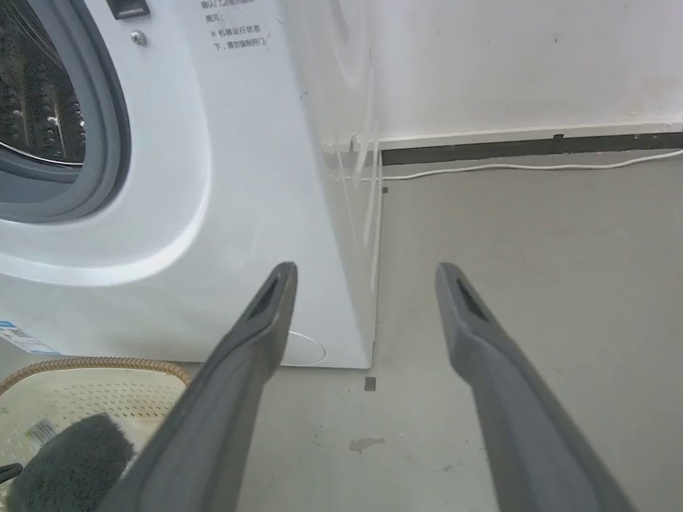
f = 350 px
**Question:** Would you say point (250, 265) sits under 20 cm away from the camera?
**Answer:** No

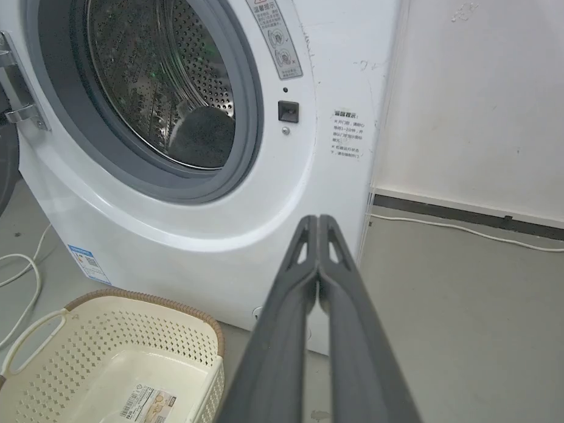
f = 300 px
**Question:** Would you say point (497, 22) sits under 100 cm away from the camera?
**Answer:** Yes

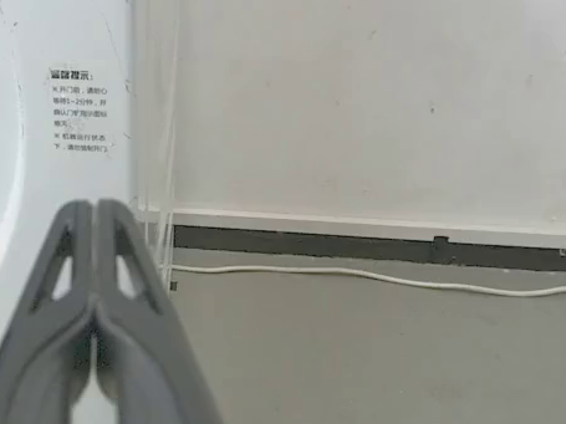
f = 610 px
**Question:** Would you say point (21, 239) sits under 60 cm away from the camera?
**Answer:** Yes

